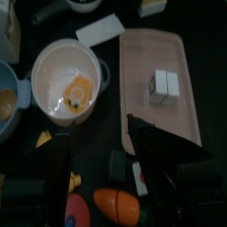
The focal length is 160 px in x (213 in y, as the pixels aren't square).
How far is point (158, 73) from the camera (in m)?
0.31
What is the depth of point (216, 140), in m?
0.32
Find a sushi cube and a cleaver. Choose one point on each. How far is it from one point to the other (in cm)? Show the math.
Sushi cube: at (164, 86), depth: about 30.4 cm
Cleaver: at (99, 30), depth: about 39.2 cm
Difference in the image plane: about 16.5 cm
Depth difference = 39.2 - 30.4 = 8.8 cm
Straight-line distance = sqrt(difference in the image plane^2 + depth difference^2) = sqrt(16.5^2 + 8.8^2) = 18.7 cm
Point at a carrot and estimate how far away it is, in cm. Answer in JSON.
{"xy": [117, 205], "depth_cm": 23.7}
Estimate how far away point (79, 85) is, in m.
0.32
